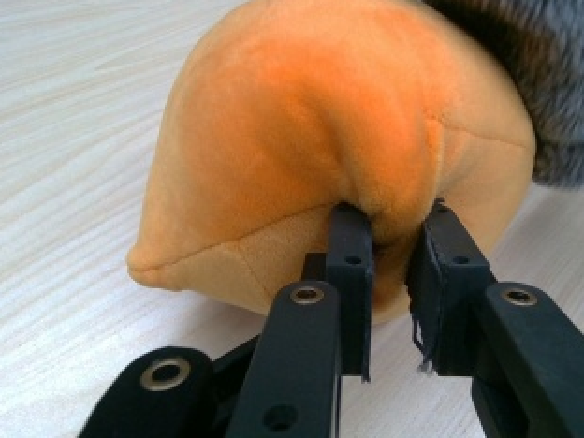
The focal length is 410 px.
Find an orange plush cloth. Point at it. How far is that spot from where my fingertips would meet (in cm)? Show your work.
Where the fingertips would meet: pixel (388, 240), depth ≈ 11.4 cm
Orange plush cloth: pixel (343, 102), depth ≈ 8.1 cm
Forward = object depth − fingertip depth = 8.1 − 11.4 = -3.3 cm
Right of the fingertips ≈ -1.2 cm
Down from the fingertips ≈ -3.0 cm
Straight-line distance = √(forward² + right² + down²) = √((-3.3)² + (-1.2)² + (-3.0)²) = 4.6 cm
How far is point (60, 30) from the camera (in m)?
0.267
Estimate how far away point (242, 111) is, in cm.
8.4
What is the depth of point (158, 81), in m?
0.252
